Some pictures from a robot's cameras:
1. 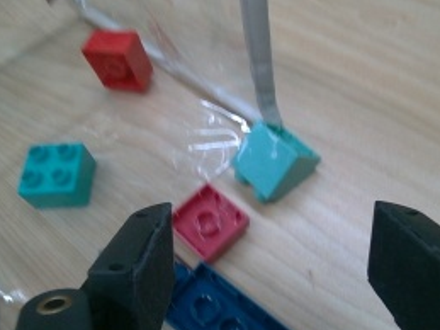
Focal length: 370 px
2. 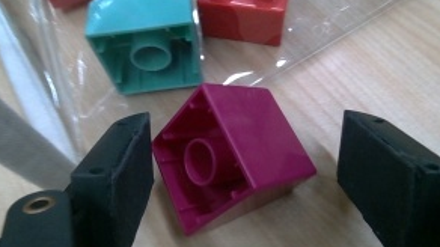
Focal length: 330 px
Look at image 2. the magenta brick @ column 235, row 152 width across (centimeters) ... 3.9
